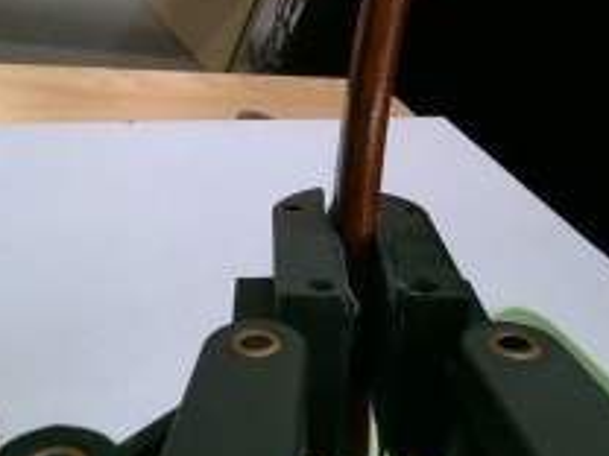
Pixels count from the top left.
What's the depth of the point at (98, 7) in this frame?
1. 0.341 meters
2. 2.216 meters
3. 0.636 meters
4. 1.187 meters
2.
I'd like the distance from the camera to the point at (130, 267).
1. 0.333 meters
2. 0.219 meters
1.
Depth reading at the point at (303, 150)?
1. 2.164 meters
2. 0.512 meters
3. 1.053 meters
2.
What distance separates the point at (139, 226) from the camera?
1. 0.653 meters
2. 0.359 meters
2.
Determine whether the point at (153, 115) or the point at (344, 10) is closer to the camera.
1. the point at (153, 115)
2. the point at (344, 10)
1.
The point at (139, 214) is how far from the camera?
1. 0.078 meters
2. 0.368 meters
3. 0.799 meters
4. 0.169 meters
2.
